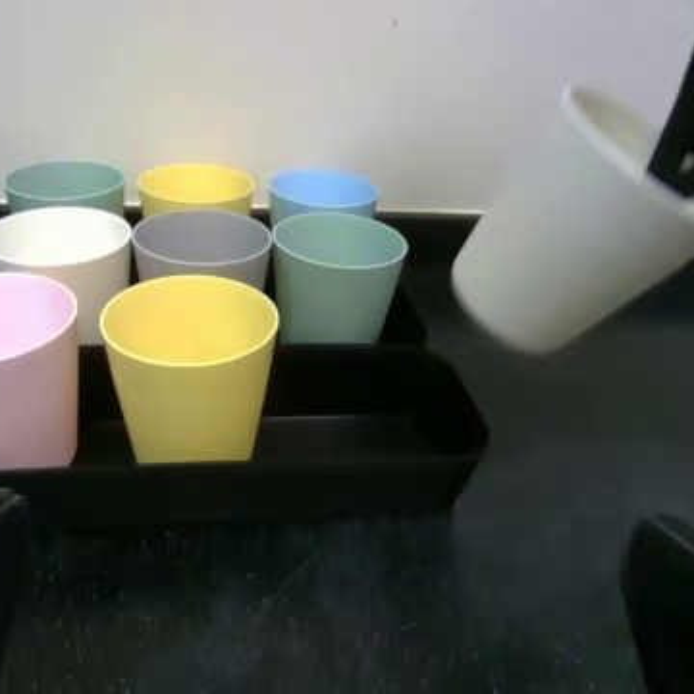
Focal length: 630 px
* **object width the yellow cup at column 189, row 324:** 6.2 centimetres
